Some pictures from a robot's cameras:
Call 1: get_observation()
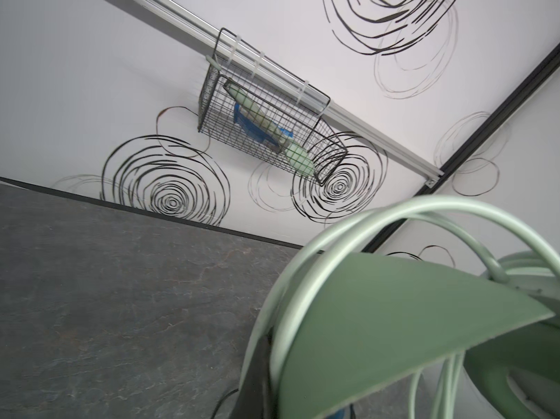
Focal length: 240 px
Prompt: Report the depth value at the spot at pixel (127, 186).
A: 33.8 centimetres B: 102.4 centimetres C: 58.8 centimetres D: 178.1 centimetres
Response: C

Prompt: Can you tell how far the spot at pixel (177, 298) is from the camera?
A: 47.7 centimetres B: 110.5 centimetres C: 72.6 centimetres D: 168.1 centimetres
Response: A

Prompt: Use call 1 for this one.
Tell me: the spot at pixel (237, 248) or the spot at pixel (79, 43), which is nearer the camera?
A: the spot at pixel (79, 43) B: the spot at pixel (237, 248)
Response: A

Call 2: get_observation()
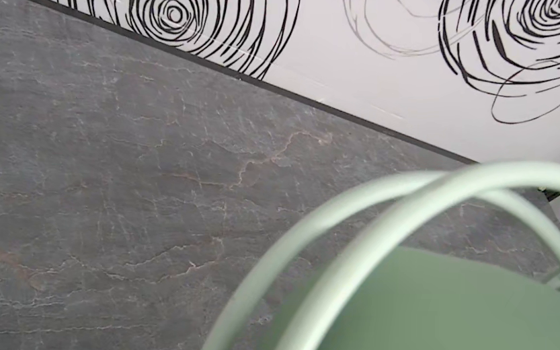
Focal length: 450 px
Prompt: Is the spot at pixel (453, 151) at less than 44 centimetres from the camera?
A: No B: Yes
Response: A

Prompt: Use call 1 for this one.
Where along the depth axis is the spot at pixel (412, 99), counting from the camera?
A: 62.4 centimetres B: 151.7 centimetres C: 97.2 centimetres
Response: A

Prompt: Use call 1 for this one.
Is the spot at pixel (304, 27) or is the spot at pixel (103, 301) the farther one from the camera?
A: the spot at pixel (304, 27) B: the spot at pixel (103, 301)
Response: A

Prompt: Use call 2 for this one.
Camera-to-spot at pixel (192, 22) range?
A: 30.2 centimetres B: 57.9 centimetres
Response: B

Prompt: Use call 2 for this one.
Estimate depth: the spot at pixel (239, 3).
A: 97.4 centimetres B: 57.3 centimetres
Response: B

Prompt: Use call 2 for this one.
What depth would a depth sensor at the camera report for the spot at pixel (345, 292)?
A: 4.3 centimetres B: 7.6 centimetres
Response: B

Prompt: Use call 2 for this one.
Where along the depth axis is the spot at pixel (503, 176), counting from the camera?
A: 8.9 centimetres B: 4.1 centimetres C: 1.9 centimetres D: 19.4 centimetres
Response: A

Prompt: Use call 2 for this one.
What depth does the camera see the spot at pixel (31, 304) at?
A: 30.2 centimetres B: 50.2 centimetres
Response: A

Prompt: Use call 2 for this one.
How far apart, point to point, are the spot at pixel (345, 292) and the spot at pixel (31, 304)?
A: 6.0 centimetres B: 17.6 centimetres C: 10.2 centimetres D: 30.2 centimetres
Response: D

